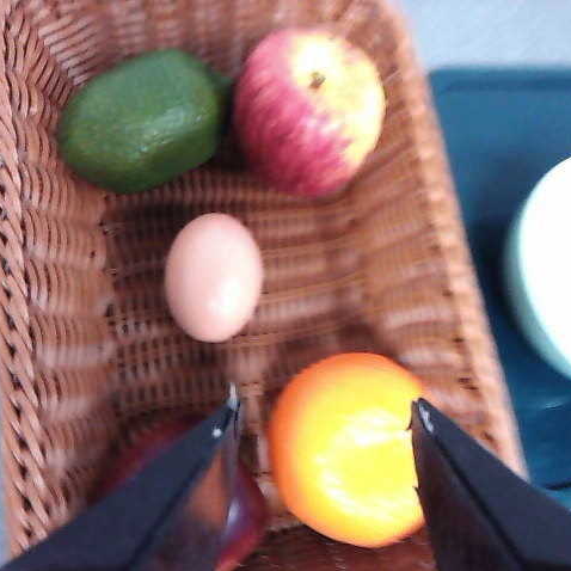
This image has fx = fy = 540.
If a tape measure were stretched from the egg at (214, 268) to the red apple at (309, 100), which way would it unroll in the image, right or left?

right

If a pan meant to centre the green fruit at (145, 122) went the wrong way, which edge of the view would the green fruit at (145, 122) drift toward, right or left?

left

With the camera turned upside down around its lens axis, which side of the red apple at (309, 100) would the green fruit at (145, 122) be on, left or right?

right

Scanning the photo from top to bottom, do you reach the red apple at (309, 100) after the egg at (214, 268)?

no

